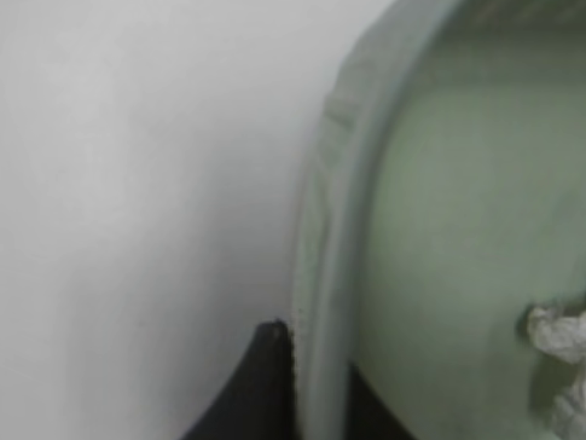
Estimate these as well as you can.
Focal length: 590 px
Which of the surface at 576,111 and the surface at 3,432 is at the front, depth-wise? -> The surface at 576,111
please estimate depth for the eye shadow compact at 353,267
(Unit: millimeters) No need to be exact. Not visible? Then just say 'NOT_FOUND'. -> NOT_FOUND
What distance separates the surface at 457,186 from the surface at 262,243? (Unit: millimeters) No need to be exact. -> About 75 millimetres
